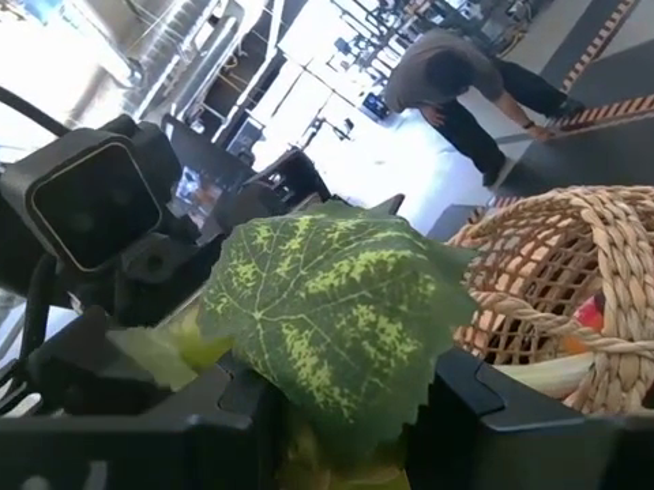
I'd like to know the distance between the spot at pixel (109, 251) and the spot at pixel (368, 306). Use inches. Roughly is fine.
around 6 in

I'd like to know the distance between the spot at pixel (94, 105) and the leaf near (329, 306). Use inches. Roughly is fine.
around 182 in

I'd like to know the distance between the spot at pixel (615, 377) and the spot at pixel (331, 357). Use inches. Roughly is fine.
around 11 in

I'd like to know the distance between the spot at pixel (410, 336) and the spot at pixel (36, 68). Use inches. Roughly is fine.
around 150 in

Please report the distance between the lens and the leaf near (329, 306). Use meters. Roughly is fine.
around 0.07 m

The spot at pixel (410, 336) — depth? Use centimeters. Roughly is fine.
around 7 cm

